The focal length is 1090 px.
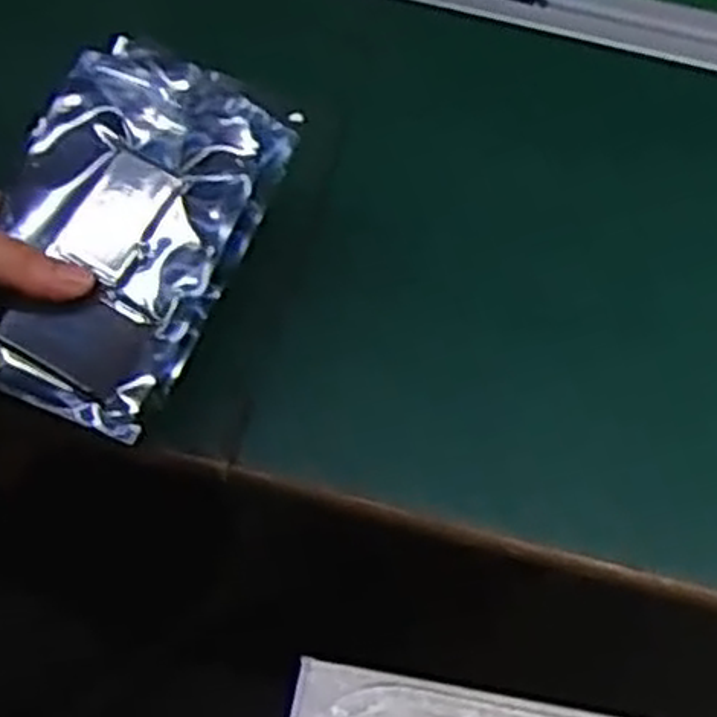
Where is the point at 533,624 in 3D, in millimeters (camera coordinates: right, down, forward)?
(105, 159, 651)

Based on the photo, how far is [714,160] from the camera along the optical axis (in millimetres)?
585

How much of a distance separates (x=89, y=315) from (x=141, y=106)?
0.09 meters

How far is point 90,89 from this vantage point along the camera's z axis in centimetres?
45.7

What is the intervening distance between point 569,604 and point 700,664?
0.278ft

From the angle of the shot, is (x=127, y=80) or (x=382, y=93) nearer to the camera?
(x=127, y=80)

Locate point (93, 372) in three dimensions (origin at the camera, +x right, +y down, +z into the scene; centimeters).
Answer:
(-10.6, 0.6, 44.1)

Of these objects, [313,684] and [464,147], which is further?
[464,147]

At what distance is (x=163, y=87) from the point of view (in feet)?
1.51

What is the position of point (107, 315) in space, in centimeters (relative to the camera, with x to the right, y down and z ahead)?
(-9.8, -1.7, 43.1)

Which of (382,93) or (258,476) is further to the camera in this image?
(382,93)

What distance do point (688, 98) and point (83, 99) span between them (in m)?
0.32

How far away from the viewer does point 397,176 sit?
562 millimetres

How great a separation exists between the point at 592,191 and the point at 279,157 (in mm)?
207

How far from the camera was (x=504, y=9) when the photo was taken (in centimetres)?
60.0

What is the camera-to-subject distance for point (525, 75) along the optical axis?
58.4 centimetres

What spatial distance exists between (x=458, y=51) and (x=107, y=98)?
0.21 m

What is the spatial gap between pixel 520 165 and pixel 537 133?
0.02 meters

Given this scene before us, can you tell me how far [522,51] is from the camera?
59.2 centimetres

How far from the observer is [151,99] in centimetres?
45.9

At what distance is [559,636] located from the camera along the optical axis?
0.65 m
